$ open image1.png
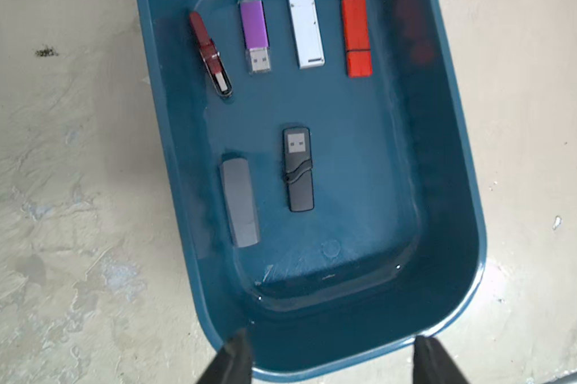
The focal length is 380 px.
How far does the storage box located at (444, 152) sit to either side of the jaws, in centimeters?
6.7 centimeters right
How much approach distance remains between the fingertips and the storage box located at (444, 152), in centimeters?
15.3 centimeters
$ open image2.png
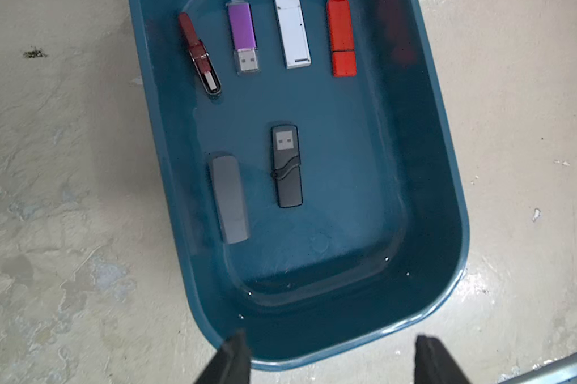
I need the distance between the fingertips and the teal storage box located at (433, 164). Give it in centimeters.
17.1 centimeters
